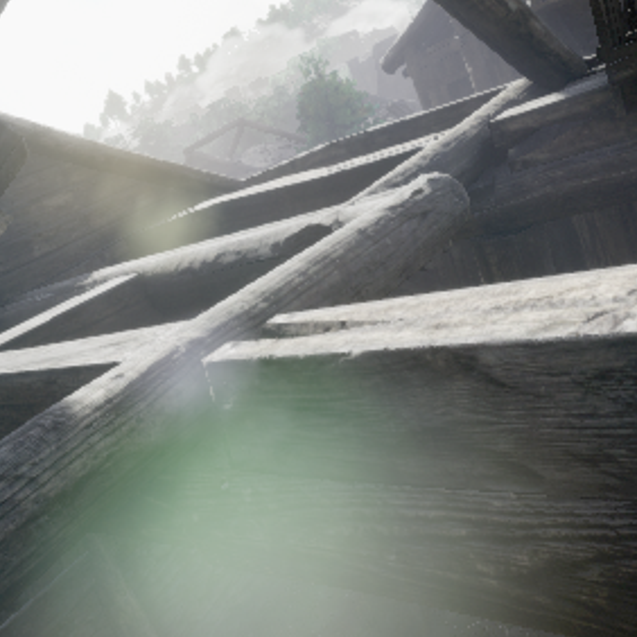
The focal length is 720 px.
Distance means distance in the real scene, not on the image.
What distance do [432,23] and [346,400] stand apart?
21658 mm

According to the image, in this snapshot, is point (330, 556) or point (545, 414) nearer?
point (545, 414)

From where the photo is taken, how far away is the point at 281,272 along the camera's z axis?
3205mm

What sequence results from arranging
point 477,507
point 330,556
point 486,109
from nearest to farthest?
1. point 477,507
2. point 330,556
3. point 486,109

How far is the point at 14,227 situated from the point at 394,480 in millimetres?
6427

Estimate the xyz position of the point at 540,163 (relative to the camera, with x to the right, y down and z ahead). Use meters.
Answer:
(1.56, -1.15, 5.68)

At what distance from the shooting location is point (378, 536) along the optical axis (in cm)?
221

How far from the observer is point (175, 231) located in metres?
7.80

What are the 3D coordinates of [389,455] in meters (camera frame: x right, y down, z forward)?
(0.18, 0.38, 2.15)

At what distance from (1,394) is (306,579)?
1.74m

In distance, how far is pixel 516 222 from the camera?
5933 millimetres

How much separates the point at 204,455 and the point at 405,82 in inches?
2296

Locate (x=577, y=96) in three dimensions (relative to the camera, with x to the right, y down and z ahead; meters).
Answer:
(1.72, -1.55, 5.37)

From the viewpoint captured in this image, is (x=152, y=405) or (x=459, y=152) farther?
(x=459, y=152)

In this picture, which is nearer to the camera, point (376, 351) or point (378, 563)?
point (376, 351)

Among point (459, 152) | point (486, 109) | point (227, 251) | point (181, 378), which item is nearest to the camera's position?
point (181, 378)

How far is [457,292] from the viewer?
7.43 feet

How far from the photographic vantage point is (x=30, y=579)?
6.58 ft

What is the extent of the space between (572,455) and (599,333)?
319mm

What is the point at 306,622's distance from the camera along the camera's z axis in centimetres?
982

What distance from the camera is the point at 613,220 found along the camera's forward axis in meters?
8.24

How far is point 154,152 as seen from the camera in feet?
219

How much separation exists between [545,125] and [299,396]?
159 inches
